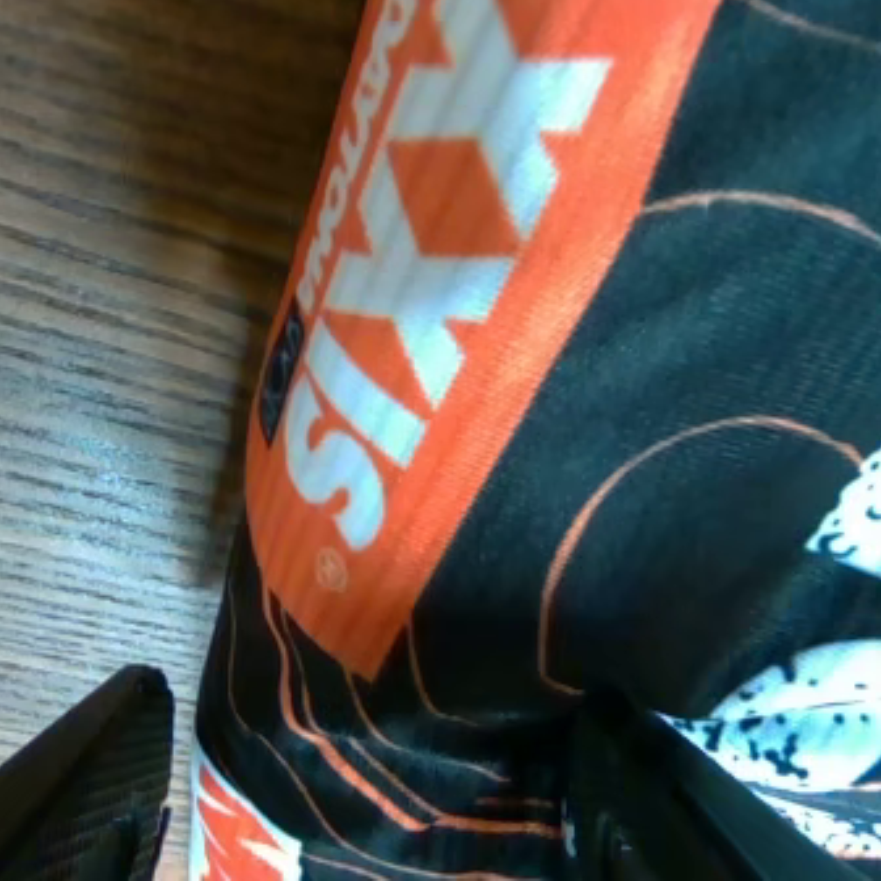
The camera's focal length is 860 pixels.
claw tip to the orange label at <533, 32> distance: 7.2 cm.
